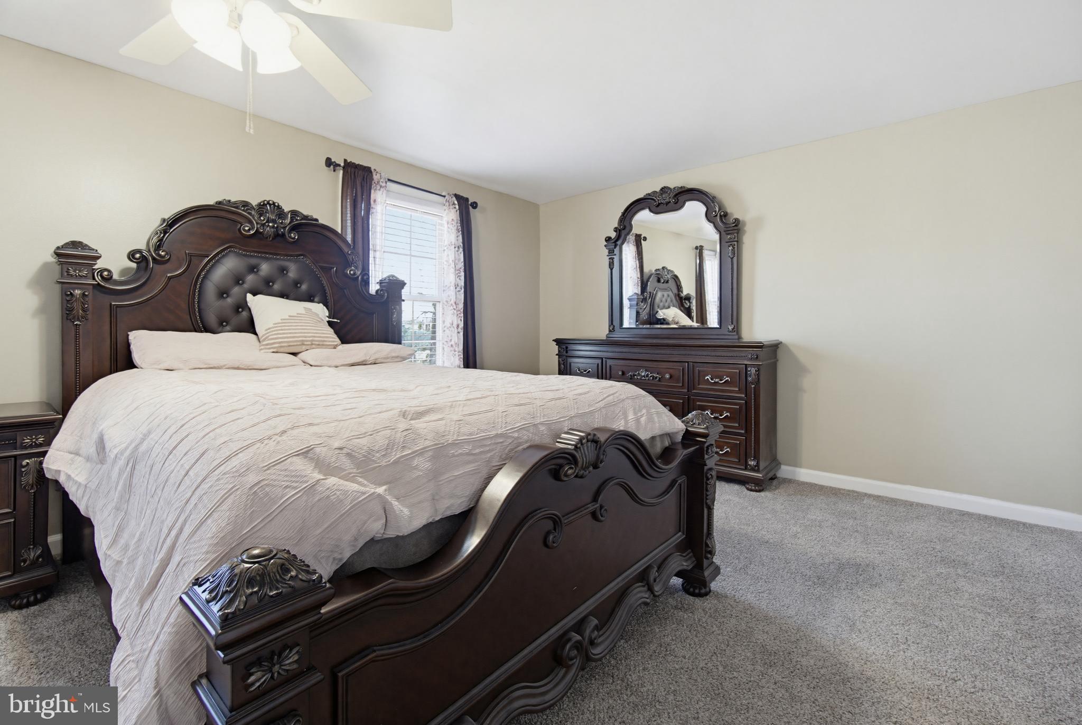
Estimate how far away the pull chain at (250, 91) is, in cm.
142.0
